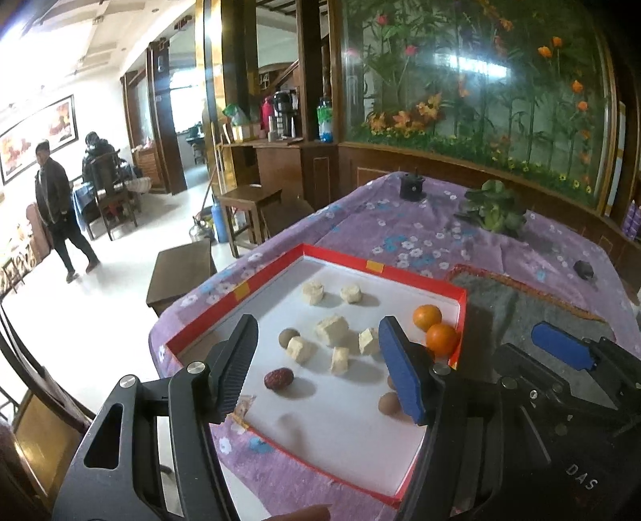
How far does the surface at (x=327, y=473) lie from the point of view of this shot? About 5.4 in.
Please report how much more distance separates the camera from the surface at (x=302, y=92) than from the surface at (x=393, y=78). About 10.7 in.
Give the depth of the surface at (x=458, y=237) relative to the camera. About 17.6 in.
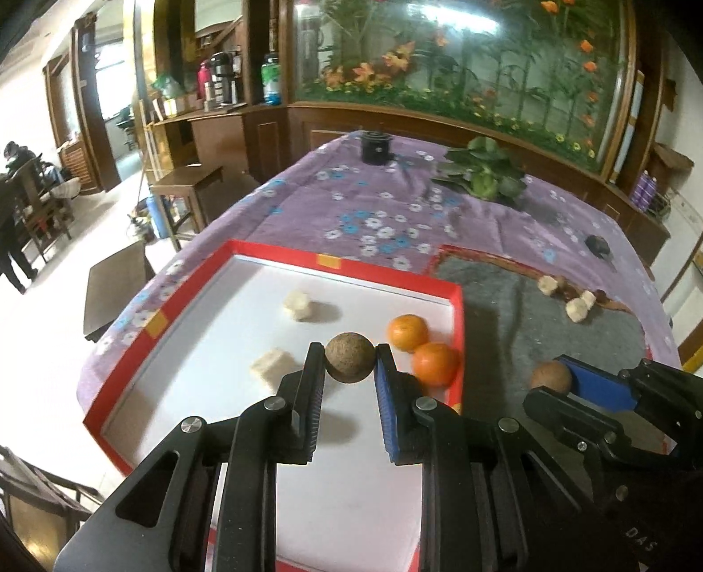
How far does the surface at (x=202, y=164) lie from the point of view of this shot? About 56.3 in.
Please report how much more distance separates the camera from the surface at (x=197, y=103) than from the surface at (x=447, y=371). About 45.3 in.
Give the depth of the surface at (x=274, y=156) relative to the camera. About 55.6 in.
